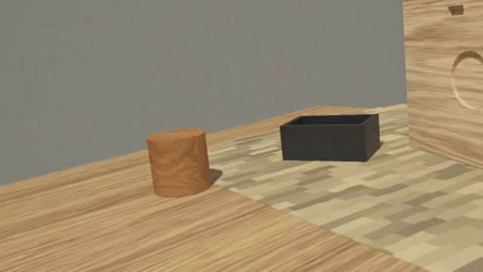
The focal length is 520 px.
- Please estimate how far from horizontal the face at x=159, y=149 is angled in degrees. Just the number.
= 90
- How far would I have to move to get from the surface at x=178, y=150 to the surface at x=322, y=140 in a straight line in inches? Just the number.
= 5.9
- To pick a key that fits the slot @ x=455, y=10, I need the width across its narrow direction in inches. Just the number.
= 0.3
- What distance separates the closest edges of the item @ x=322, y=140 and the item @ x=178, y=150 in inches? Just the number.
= 3.5
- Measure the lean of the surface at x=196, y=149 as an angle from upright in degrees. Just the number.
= 0
